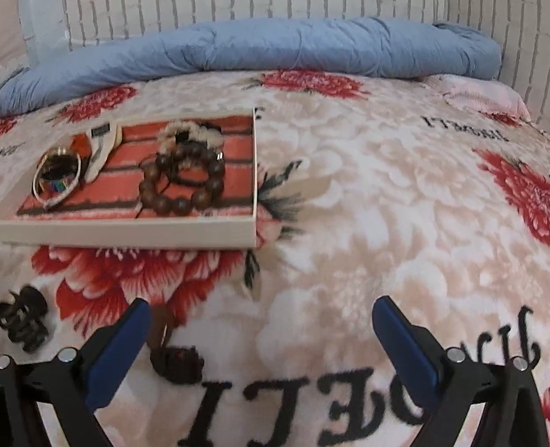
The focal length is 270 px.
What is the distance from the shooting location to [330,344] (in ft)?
0.538

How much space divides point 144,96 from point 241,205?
49.7 centimetres

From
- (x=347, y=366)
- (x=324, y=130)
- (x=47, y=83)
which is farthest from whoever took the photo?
(x=47, y=83)

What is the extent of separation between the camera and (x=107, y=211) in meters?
0.245

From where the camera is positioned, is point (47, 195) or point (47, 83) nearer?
point (47, 195)

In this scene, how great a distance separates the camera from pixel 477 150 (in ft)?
1.240

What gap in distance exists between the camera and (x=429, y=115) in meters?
0.477

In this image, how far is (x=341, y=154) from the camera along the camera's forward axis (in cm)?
32.7

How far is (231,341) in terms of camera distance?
0.543 feet

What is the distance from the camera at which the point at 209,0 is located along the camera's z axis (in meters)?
0.812

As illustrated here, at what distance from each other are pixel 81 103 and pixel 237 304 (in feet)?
2.546

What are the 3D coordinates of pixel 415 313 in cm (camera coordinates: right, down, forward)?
(10.3, 6.6, 17.0)

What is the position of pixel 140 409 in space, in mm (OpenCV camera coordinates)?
(-81, 115, 122)

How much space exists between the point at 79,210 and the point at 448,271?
37.7cm

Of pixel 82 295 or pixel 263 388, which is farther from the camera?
pixel 82 295

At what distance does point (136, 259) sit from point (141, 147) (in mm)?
206

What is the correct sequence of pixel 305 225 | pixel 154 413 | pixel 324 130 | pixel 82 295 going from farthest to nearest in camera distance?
pixel 324 130 → pixel 305 225 → pixel 82 295 → pixel 154 413

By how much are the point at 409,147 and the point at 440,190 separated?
0.102 m

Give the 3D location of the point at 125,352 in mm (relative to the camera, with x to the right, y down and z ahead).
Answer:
(-53, 47, 78)

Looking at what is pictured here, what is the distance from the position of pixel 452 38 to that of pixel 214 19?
92.9 cm

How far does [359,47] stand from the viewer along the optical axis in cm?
63.1

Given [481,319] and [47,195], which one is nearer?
[481,319]

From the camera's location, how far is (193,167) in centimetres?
29.0
